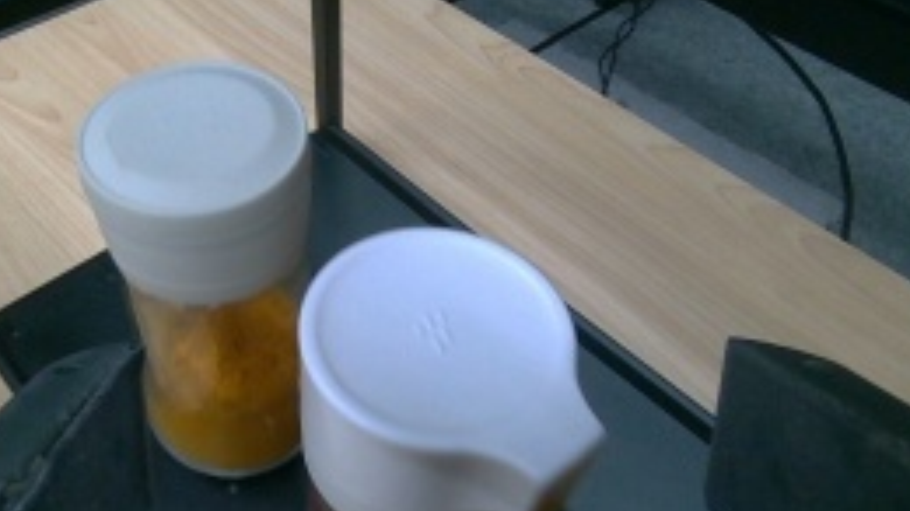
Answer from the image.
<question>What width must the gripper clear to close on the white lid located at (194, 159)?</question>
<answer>Approx. 5.2 cm.</answer>
